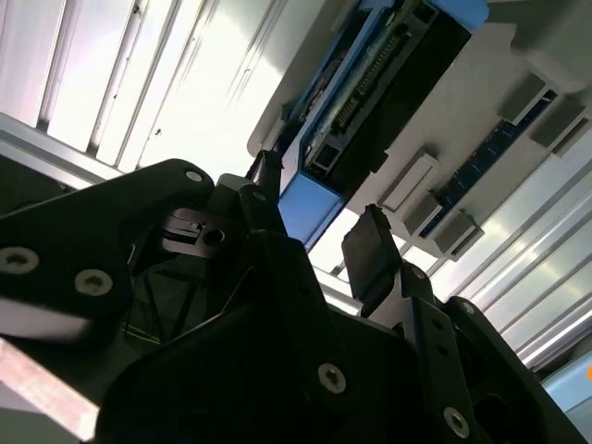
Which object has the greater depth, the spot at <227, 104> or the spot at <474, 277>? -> spot at <474, 277>
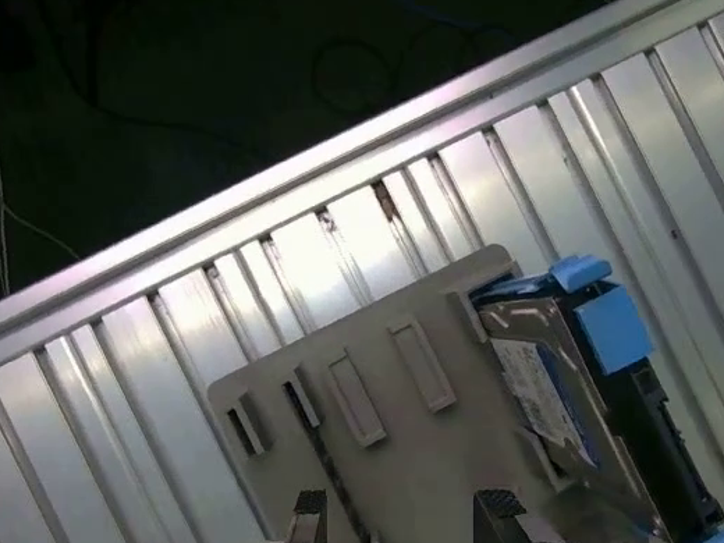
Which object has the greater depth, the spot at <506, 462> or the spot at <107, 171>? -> spot at <107, 171>
